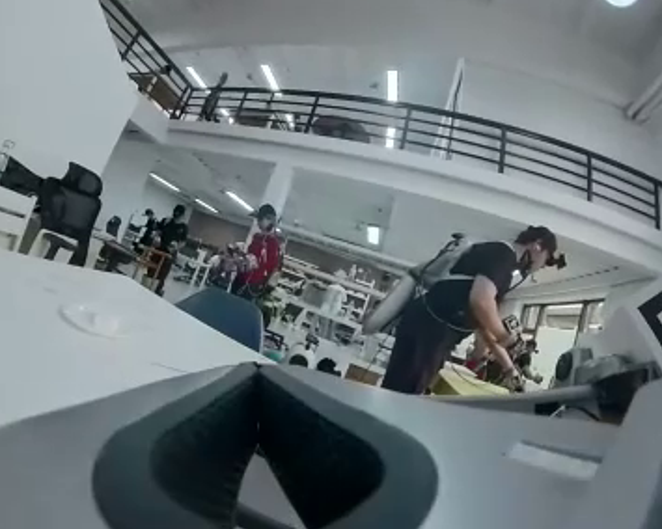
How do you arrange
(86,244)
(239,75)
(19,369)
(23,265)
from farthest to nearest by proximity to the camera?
(239,75) > (86,244) > (23,265) > (19,369)

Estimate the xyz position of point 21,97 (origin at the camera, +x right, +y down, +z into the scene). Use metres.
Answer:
(-1.951, -1.066, 0.928)

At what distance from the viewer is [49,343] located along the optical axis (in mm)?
274

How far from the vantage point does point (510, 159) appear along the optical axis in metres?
3.351

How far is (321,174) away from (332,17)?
3197mm

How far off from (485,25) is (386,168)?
334.1 centimetres

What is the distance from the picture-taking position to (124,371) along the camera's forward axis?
0.336 m

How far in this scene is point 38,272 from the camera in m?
0.453

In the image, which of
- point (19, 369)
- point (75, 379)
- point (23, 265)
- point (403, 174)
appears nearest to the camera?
point (19, 369)

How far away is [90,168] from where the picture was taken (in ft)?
5.501

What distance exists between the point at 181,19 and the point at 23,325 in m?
7.318

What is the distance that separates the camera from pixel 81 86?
4.356ft

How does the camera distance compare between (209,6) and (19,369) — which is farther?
(209,6)

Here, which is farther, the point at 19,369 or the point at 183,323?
the point at 183,323

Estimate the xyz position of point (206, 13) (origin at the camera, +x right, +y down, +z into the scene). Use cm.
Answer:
(-234.9, -530.4, 417.3)

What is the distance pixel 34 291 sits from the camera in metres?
0.371

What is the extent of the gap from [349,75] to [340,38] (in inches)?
49.59

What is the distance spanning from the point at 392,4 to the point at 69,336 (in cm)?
582.1

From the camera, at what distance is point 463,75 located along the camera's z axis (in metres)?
3.883

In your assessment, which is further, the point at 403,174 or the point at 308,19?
the point at 308,19

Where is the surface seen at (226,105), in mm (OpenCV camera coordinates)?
(-1783, -2888, 4341)

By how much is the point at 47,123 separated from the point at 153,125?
2669 millimetres

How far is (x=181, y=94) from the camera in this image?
3996 millimetres
